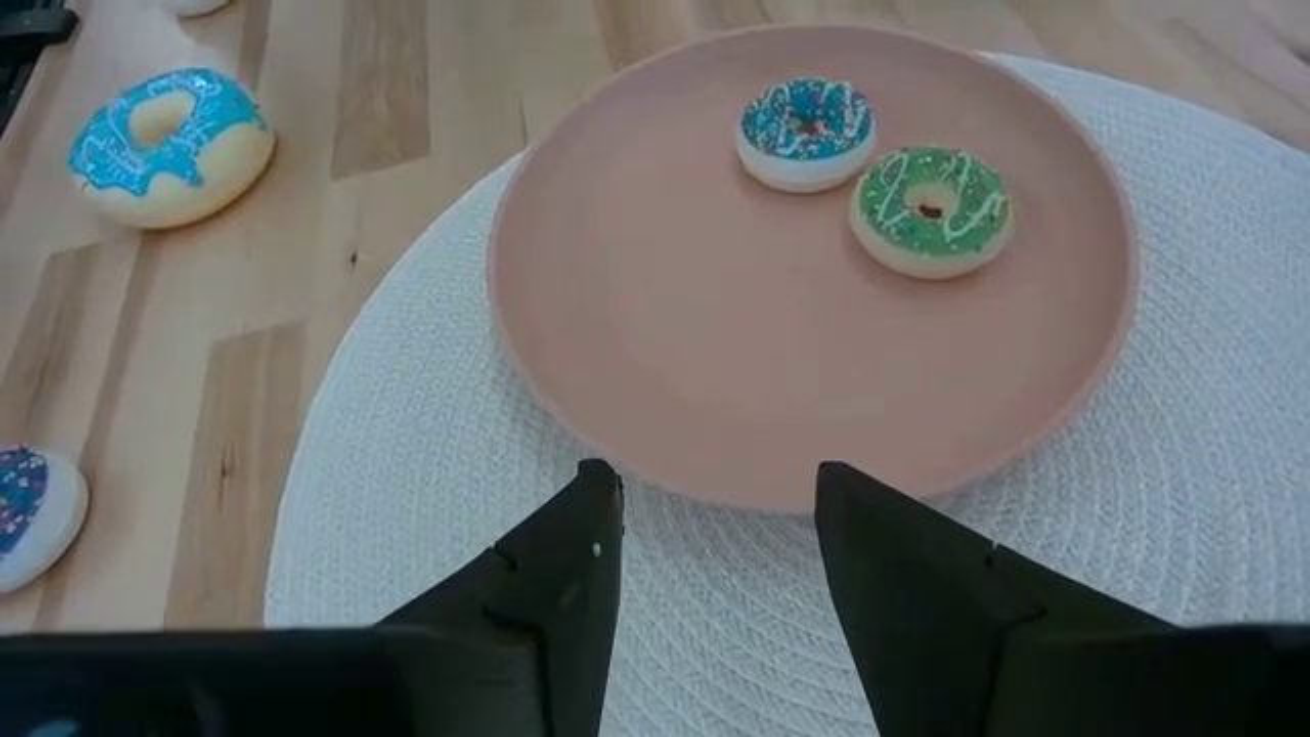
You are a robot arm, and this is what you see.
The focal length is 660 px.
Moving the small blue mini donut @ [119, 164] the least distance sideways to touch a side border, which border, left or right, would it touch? Left
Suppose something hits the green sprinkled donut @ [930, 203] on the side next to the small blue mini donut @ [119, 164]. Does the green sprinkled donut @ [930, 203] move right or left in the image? Right
